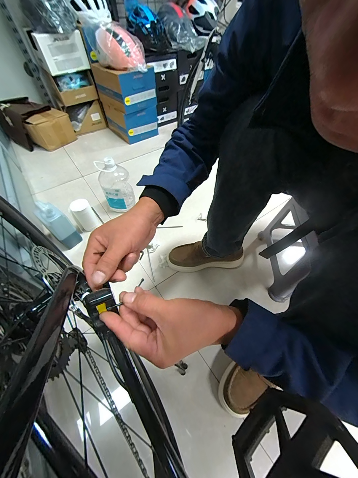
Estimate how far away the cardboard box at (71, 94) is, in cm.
122.4
